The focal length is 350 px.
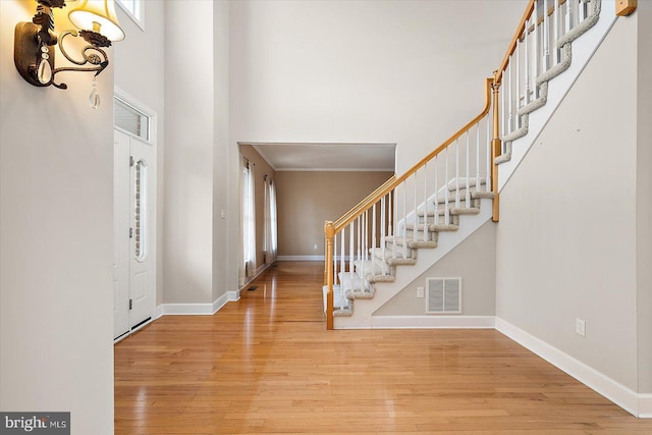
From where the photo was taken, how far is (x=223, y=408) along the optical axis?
2.24 m

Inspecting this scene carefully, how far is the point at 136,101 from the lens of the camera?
3.77 meters

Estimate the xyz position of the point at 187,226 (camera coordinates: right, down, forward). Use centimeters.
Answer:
(-173, 11, 444)

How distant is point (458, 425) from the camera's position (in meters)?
2.05

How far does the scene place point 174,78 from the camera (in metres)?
4.47

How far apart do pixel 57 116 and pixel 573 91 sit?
3249 mm

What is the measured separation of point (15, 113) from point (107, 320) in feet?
3.06

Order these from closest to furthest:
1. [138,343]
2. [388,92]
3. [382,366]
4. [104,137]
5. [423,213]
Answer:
[104,137] < [382,366] < [138,343] < [423,213] < [388,92]

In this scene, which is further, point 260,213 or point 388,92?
point 260,213

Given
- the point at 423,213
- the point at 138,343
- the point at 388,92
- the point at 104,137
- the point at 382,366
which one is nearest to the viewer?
the point at 104,137

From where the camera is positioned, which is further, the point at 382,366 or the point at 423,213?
the point at 423,213

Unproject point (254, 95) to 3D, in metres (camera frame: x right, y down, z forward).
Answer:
(-1.03, -1.76, 5.11)

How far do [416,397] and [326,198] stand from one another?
806cm

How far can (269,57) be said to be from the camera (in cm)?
511

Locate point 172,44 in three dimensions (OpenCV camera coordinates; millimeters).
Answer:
(-1932, -2182, 4465)

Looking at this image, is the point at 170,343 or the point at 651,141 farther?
the point at 170,343

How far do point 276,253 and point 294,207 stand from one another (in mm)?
1412

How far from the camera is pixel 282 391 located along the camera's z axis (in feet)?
8.00

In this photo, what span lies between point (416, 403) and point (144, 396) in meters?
1.81

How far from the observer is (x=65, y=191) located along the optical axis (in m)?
1.40

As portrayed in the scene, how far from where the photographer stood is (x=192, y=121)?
4.46m

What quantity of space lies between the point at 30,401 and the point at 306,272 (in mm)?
6764

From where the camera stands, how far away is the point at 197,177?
14.6ft
